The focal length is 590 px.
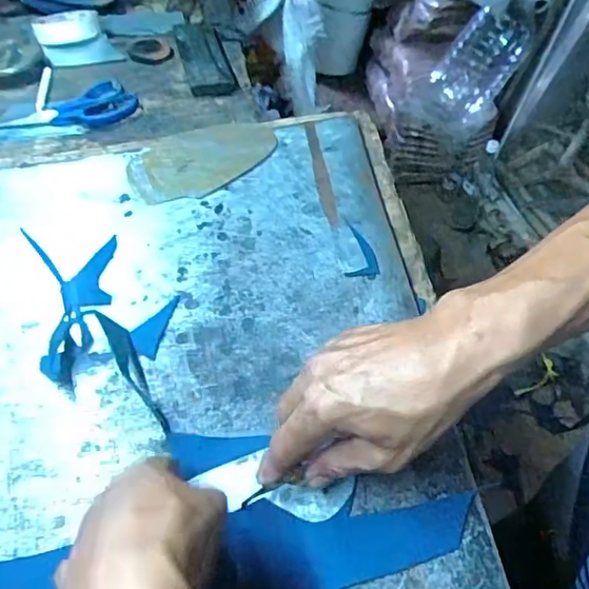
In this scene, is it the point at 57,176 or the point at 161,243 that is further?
the point at 57,176

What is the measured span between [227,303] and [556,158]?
65.84 inches

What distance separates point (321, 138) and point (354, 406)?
1.149ft

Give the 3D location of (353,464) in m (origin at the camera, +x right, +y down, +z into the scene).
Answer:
(0.033, 0.095, 0.331)

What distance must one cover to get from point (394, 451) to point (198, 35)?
66.4 centimetres

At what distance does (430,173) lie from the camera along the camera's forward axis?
72.16 inches

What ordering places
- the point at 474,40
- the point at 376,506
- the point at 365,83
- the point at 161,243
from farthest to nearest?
the point at 365,83
the point at 474,40
the point at 161,243
the point at 376,506

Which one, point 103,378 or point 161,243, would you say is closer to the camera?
point 103,378

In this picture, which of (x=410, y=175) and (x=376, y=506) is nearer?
(x=376, y=506)

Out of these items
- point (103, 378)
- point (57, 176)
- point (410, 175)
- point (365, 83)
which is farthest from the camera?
point (365, 83)

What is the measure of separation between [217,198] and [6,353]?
219 mm

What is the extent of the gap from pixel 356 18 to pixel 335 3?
103 mm

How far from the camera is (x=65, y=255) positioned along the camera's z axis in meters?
0.522

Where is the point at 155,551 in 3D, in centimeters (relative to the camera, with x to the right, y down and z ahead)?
(-5.2, 9.6, 22.4)

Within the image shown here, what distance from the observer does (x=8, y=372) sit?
1.488 ft

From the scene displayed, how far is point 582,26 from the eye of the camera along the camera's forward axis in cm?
161.4

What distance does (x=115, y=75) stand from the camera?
2.357ft

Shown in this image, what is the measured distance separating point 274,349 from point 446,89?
4.874ft

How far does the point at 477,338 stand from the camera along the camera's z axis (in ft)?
0.980

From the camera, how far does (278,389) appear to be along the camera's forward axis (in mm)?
436

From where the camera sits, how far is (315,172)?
56.6 centimetres

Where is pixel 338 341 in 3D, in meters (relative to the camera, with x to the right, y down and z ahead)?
(0.026, 0.028, 0.346)

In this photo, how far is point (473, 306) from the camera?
30.8 centimetres
